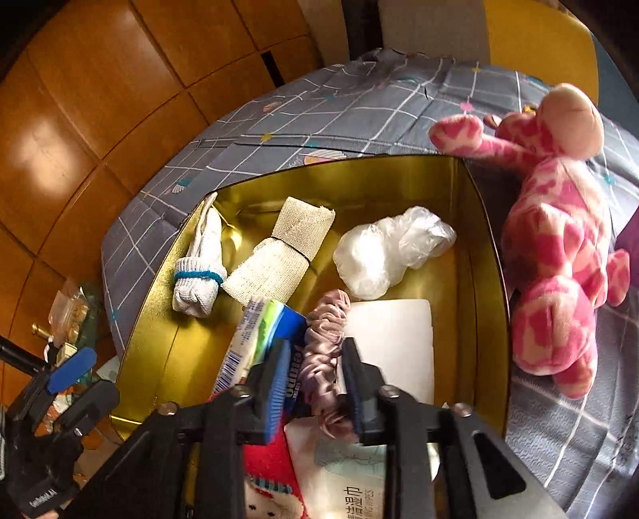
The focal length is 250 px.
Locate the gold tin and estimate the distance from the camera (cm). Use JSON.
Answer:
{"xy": [485, 248], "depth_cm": 12.5}

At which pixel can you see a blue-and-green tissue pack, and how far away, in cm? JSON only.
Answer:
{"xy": [260, 339], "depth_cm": 12.4}

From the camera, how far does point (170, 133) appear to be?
644mm

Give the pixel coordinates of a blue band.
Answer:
(199, 274)

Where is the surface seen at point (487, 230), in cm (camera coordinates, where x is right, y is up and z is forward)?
(10.4, 2.9, 11.9)

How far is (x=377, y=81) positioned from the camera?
41.5cm

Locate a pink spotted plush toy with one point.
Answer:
[559, 239]

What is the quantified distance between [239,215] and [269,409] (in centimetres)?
26.0

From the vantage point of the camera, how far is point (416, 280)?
0.167m

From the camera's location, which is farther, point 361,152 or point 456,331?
point 361,152

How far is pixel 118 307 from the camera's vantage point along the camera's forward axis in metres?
0.304

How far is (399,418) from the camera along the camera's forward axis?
2.54 inches

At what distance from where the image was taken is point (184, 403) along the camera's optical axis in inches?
7.39

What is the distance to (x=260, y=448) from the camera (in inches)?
3.69

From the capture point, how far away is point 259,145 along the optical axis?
1.299 ft

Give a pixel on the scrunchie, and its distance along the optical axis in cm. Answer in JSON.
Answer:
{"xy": [326, 343], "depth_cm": 11.6}

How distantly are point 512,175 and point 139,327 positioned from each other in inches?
14.68

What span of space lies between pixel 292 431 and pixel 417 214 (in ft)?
0.462

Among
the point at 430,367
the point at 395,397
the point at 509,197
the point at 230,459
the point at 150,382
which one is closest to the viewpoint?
the point at 230,459

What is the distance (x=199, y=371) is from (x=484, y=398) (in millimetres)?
225

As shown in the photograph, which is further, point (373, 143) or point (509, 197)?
point (373, 143)

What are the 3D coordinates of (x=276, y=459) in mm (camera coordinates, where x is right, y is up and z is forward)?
(-18, -86, 93)
